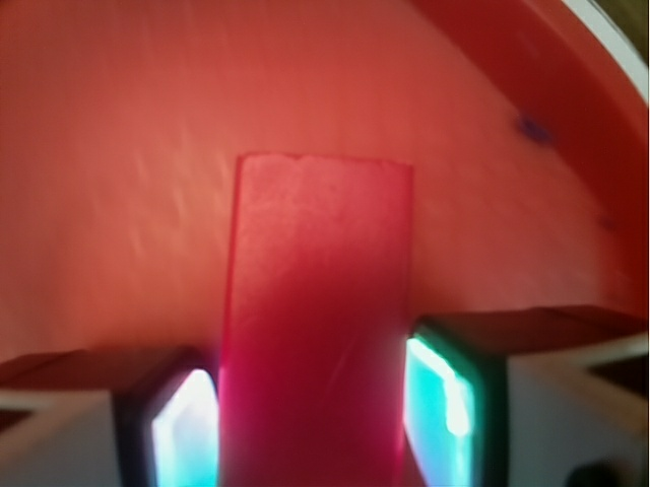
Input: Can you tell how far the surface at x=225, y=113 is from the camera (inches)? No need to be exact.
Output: 3 in
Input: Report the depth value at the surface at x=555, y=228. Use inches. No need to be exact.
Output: 4 in
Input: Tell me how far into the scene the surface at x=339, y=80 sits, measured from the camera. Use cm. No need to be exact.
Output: 9 cm
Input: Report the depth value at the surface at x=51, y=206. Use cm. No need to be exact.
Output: 8 cm
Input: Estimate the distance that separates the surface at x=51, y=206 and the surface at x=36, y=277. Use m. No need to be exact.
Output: 0.02 m
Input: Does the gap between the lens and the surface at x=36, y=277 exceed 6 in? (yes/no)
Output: no
